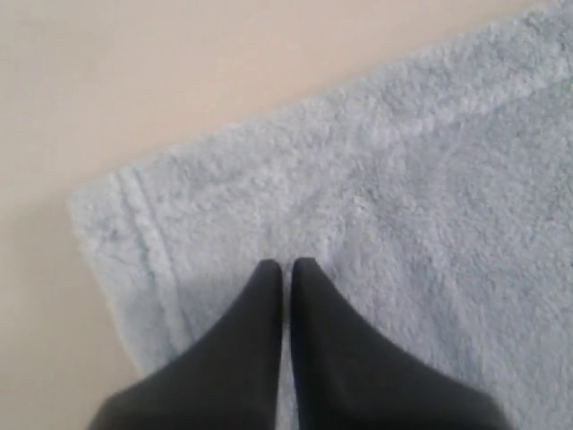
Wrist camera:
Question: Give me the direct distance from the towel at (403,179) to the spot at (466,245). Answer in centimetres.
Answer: 2.7 centimetres

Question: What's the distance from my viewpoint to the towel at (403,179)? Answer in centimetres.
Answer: 13.4 centimetres

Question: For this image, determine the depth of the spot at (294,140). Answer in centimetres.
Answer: 13.8 centimetres

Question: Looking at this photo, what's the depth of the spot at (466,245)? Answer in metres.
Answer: 0.131 metres

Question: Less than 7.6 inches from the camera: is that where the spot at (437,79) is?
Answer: yes

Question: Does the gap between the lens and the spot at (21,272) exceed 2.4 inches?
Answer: yes

